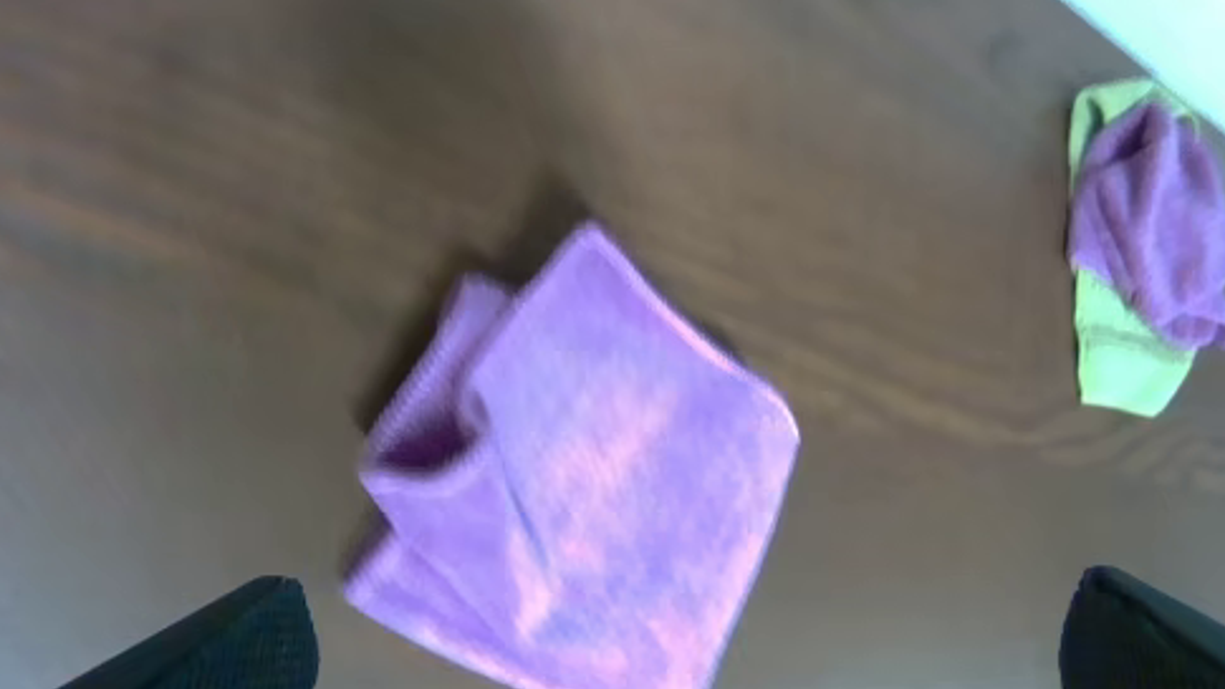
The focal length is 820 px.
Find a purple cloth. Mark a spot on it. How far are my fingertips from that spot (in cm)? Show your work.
Where the fingertips would meet: pixel (664, 612), depth: about 9.5 cm
Purple cloth: pixel (579, 458), depth: about 28.7 cm
Forward = object depth - fingertip depth = 28.7 - 9.5 = 19.2 cm
Right of the fingertips: about -3.2 cm
Down from the fingertips: about 1.4 cm
Total distance = sqrt(forward^2 + right^2 + down^2) = sqrt(19.2^2 + (-3.2)^2 + 1.4^2) = 19.5 cm
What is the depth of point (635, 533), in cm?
28.9
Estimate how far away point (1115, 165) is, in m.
0.582
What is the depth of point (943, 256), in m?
0.482
